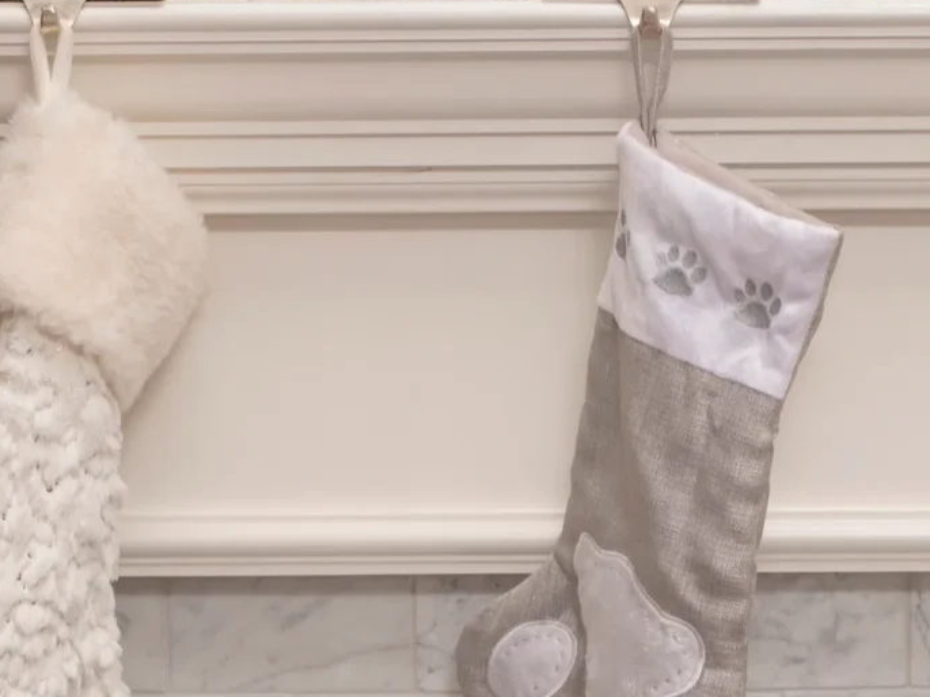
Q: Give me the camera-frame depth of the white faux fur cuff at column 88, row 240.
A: 133.4 centimetres
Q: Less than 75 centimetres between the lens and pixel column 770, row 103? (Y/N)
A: N
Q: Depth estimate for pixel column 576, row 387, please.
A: 144.6 centimetres
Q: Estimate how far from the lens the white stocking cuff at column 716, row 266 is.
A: 131.8 centimetres
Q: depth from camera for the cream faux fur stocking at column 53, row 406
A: 132.8 centimetres
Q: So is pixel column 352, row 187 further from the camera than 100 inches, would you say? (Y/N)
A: N
